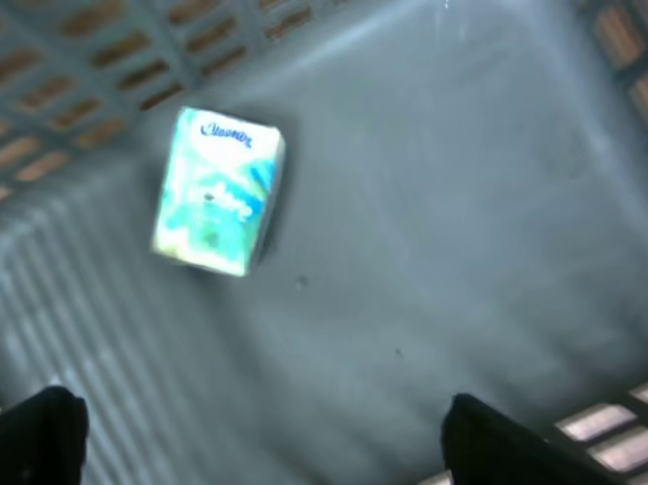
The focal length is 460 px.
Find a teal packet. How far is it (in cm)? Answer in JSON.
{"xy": [226, 153], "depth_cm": 21.9}
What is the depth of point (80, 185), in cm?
25.7
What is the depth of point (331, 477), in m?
0.244
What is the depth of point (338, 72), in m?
0.241
